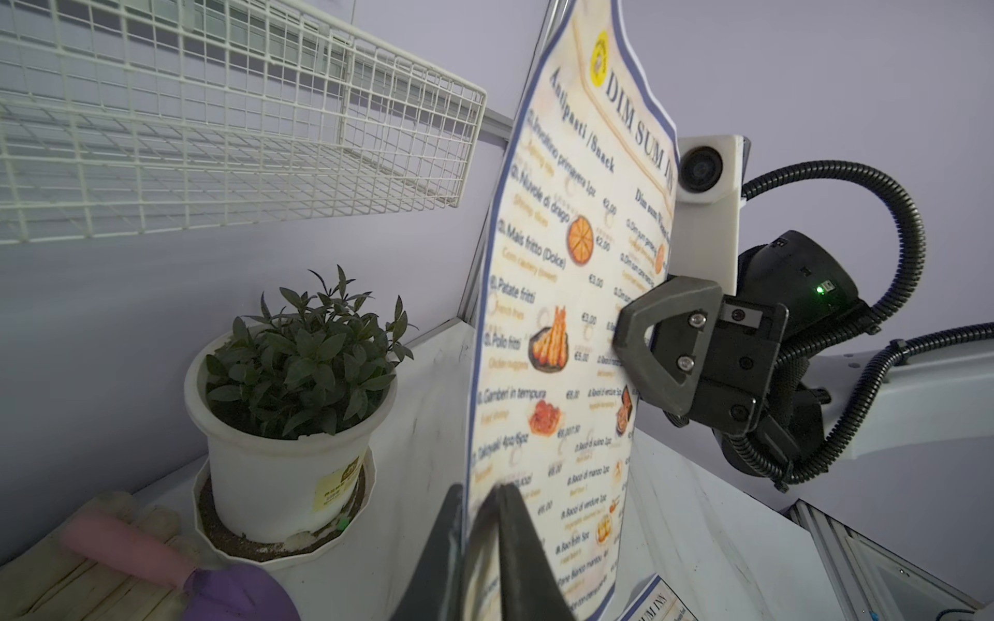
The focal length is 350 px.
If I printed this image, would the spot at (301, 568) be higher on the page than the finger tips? No.
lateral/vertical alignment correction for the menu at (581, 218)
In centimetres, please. Right: 2.9 centimetres, up: 6.2 centimetres.
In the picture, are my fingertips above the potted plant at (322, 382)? No.
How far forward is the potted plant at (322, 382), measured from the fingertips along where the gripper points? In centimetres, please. 14.9 centimetres.
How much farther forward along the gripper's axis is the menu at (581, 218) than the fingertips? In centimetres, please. 4.7 centimetres.
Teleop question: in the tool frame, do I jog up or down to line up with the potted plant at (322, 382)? Down.
